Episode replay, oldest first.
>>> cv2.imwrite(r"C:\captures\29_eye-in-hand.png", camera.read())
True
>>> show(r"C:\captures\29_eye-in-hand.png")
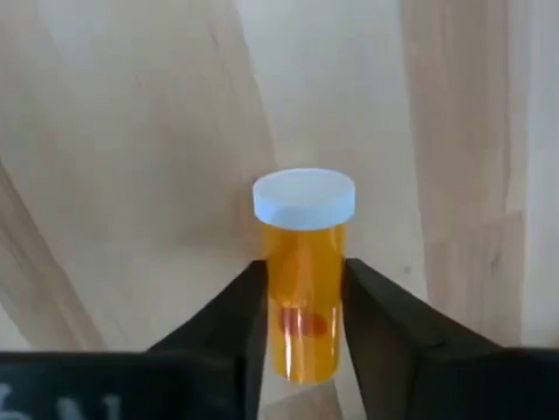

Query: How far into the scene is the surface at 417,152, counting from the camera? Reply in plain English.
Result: Depth: 0.121 m.
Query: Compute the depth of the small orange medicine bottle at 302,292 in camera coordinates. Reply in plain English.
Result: 0.099 m or so.
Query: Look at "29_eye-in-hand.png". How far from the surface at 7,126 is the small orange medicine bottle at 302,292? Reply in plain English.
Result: They're about 0.083 m apart.
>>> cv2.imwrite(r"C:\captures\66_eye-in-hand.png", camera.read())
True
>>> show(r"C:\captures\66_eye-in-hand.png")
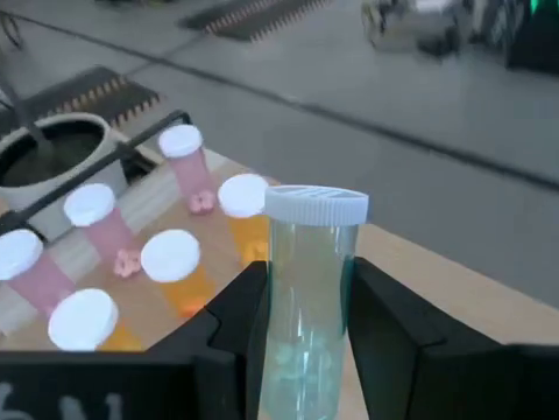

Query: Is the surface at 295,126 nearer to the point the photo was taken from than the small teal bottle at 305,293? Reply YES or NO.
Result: NO
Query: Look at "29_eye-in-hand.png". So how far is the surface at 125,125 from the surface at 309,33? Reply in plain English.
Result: Somewhere around 0.053 m.
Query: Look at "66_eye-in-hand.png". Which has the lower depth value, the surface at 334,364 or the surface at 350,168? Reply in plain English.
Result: Closer: the surface at 334,364
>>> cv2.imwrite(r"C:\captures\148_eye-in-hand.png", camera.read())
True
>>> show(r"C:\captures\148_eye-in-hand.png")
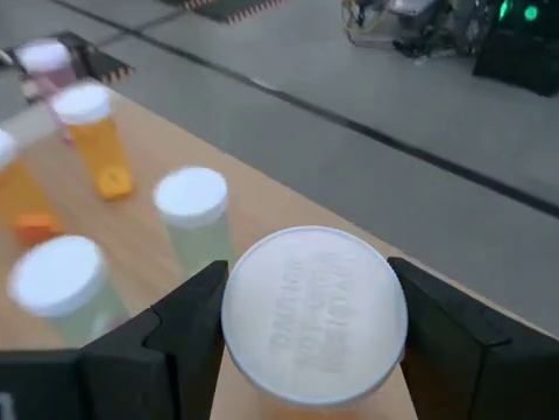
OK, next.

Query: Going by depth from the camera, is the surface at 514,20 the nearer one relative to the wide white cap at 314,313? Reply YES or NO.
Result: NO
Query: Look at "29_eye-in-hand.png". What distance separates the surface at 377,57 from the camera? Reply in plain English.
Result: Roughly 0.106 m from the viewpoint.
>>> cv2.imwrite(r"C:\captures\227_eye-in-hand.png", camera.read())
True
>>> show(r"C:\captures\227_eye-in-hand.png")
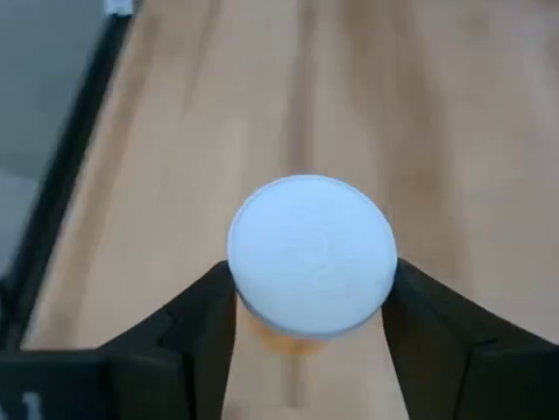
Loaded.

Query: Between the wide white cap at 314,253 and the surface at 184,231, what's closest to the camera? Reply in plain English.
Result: That would be the wide white cap at 314,253.
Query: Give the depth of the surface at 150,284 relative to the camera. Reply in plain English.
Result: The surface at 150,284 sits about 0.202 m away.
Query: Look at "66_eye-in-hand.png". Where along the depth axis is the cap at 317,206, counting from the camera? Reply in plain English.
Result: The camera is 0.091 m from the cap at 317,206.
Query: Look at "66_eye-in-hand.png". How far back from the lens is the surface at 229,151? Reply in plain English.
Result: Estimated at 1.970 m.
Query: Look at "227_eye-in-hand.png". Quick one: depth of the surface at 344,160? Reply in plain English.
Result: Looks like 0.240 m.
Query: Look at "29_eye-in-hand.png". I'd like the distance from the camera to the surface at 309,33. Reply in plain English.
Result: 0.098 m or so.
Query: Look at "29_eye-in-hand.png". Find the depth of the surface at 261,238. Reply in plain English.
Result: The camera is 0.116 m from the surface at 261,238.
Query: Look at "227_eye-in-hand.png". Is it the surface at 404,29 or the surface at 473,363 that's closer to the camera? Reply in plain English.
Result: The closer one is the surface at 473,363.
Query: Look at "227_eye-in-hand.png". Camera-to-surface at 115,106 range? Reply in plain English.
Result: Depth: 0.255 m.
